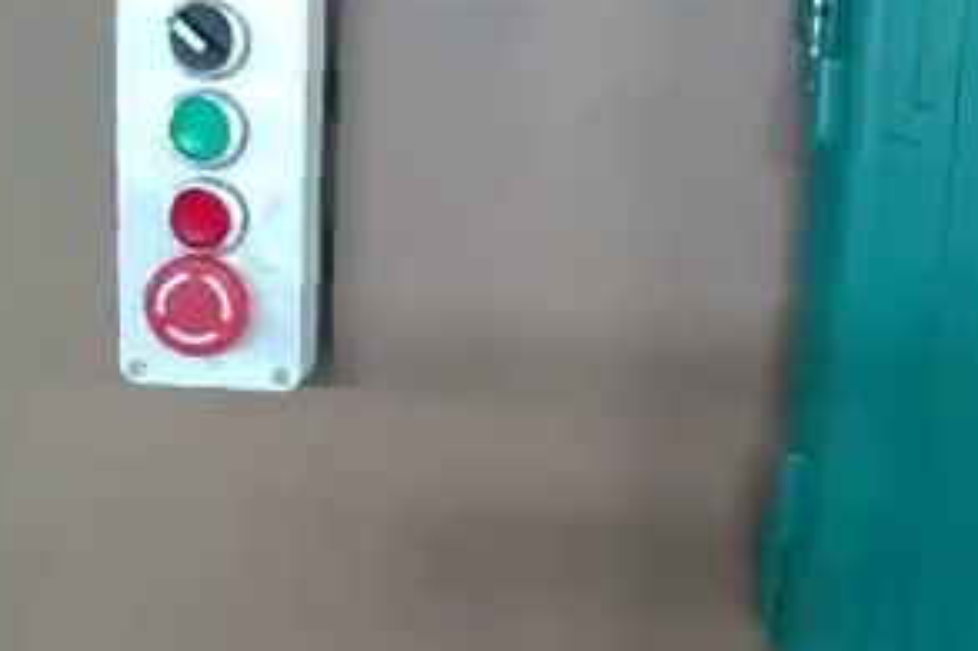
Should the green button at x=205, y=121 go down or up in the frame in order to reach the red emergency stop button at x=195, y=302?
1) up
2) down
2
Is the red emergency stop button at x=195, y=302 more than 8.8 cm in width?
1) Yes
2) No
2
